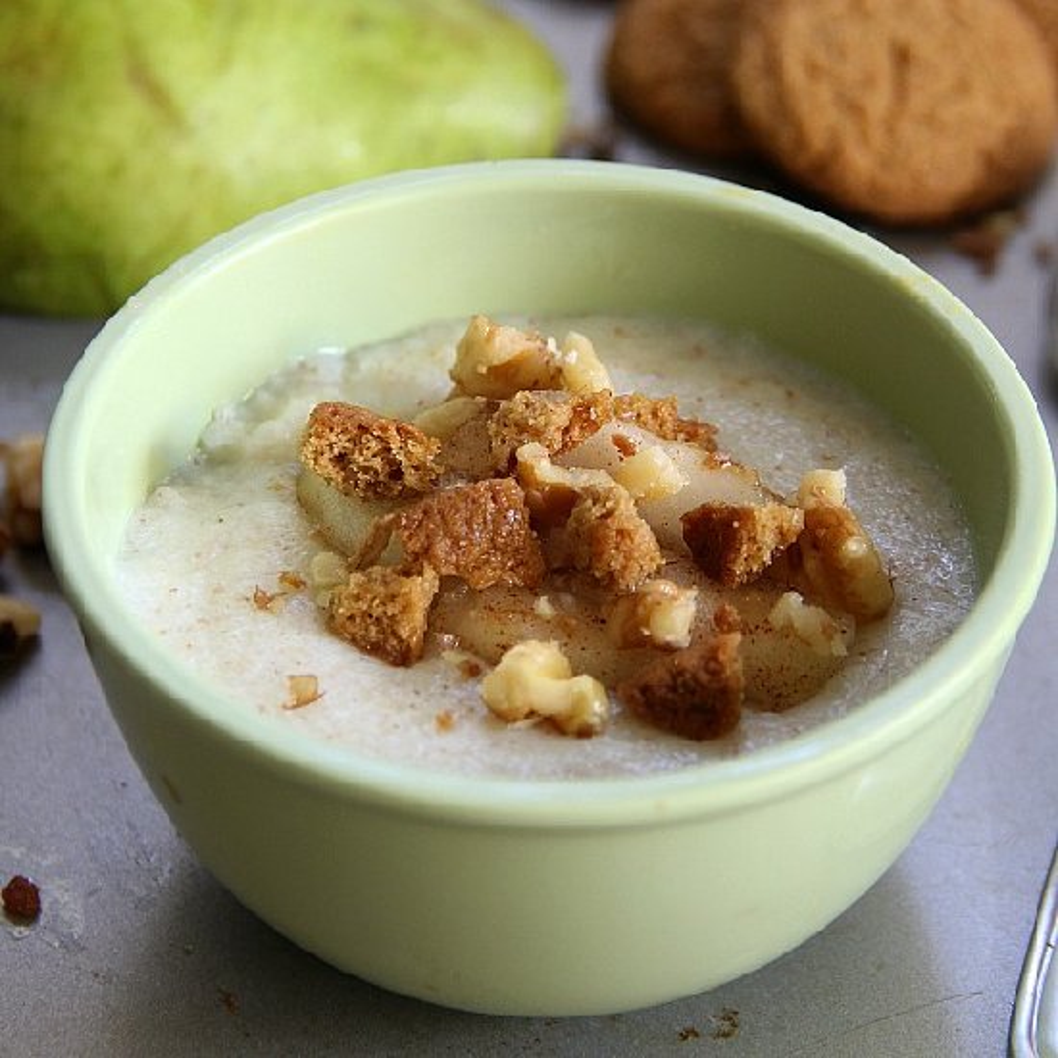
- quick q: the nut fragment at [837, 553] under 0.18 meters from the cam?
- No
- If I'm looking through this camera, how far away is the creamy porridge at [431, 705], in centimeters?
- 26.6 centimeters
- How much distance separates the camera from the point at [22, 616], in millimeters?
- 343 millimeters
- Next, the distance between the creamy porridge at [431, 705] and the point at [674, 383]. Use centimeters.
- 6.6 centimeters
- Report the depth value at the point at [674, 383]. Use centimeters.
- 31.5 centimeters
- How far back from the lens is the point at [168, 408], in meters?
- 0.303 meters
